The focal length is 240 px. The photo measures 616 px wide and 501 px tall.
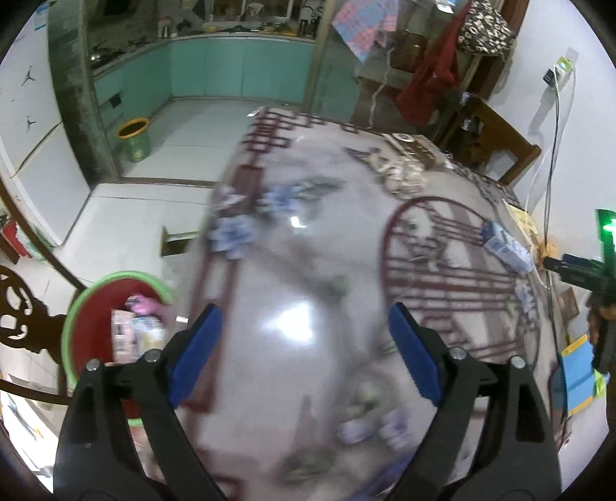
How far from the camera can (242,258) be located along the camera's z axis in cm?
27.8

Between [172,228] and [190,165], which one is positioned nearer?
[172,228]

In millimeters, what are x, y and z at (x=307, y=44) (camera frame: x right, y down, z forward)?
(3, -1810, 1619)

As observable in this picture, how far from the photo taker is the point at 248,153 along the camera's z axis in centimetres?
39.7

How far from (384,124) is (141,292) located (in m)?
1.11

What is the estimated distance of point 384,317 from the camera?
268mm

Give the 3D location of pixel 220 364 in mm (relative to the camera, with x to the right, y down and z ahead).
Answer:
(-86, 123, 204)

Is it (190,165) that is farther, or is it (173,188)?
(190,165)

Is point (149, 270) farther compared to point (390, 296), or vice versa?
point (149, 270)

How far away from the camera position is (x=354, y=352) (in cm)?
23.8

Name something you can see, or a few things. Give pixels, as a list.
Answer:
- carved wooden chair (23, 312)

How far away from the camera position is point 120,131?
1207 millimetres

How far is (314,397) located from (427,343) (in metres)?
0.18

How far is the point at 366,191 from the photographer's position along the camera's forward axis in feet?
1.30

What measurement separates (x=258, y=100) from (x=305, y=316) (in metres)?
2.50

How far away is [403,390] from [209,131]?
2038 mm

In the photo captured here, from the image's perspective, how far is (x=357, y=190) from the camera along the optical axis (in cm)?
39.3

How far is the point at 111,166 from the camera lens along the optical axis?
3.726 feet
